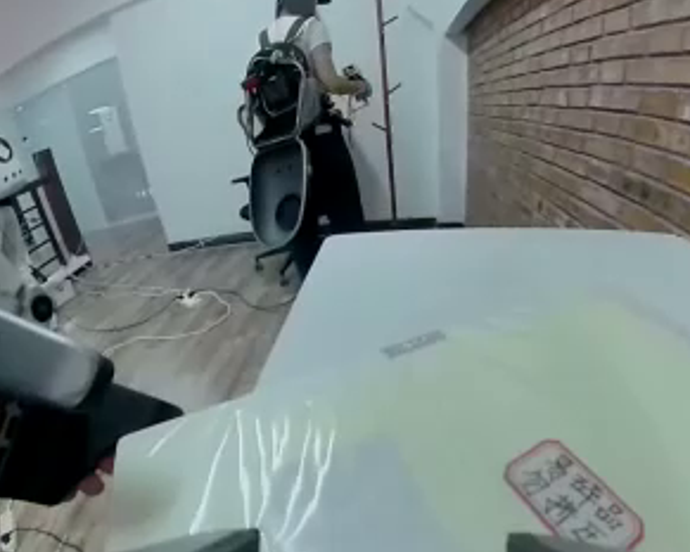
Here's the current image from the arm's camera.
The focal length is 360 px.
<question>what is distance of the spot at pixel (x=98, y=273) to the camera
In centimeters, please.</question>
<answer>302 cm</answer>
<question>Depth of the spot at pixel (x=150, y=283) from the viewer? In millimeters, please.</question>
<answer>2539 mm</answer>
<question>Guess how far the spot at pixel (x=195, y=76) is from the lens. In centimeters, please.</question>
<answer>262 cm</answer>
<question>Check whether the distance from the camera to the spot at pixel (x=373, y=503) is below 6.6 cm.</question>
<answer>no</answer>
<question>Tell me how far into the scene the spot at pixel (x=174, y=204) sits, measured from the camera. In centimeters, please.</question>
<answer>304 cm</answer>
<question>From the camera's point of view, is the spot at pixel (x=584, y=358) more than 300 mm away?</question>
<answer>no</answer>
